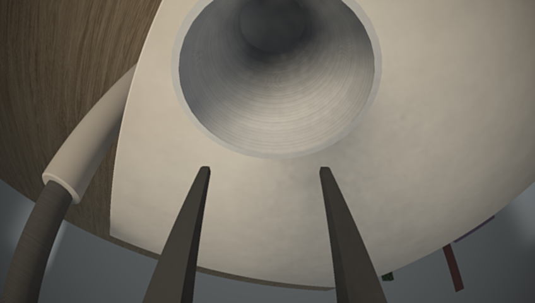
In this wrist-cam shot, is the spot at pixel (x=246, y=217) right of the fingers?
no
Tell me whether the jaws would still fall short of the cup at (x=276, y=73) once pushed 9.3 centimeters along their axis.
no
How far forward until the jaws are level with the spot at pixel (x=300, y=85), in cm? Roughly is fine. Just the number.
3
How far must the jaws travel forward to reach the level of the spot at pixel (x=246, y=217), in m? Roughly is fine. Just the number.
0.09
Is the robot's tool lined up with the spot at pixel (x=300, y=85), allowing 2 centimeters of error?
no
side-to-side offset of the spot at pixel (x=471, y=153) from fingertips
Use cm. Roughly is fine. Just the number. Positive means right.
31
